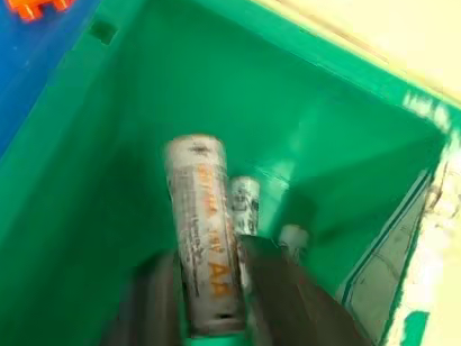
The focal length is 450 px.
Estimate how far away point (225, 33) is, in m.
0.138
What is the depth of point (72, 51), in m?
0.120
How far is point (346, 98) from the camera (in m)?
0.144
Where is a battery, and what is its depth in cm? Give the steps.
Pixel: (193, 156)
Endpoints: (192, 135), (217, 334)
Apparent size = sqrt((217 - 192)**2 + (334 - 135)**2) = 201 px
Actual size ~ 4.9 cm
Depth = focal length * actual size / apparent size = 450 * 4.9 / 201 = 11.0 cm
